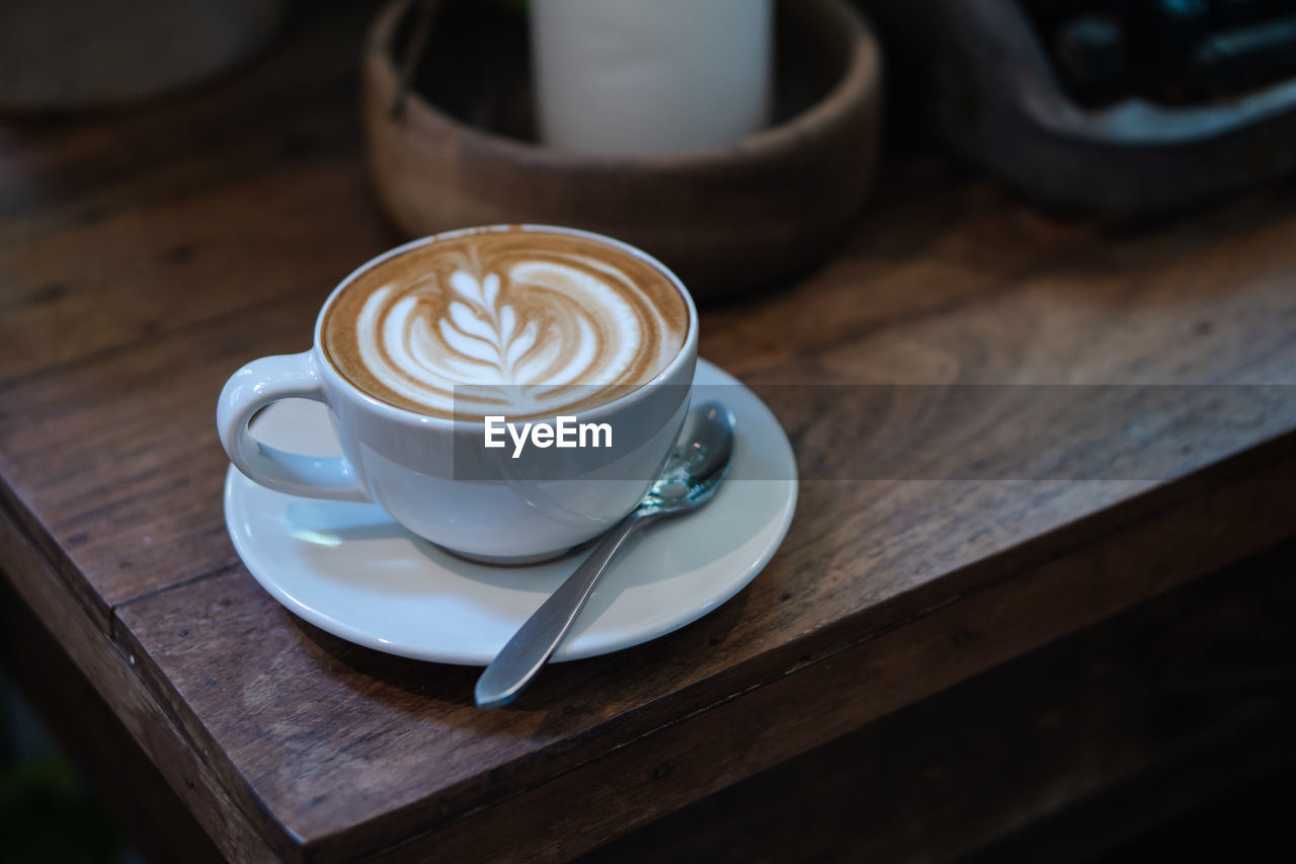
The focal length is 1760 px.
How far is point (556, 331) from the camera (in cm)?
47.4
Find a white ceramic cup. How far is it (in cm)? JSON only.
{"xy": [454, 452], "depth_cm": 43.4}
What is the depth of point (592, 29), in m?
0.599
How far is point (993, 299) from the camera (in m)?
0.622
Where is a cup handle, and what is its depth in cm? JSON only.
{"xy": [271, 458], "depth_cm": 46.5}
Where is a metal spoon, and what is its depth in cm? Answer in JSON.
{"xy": [577, 590], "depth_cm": 45.2}
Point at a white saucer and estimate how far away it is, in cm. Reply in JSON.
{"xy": [486, 599], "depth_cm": 45.7}
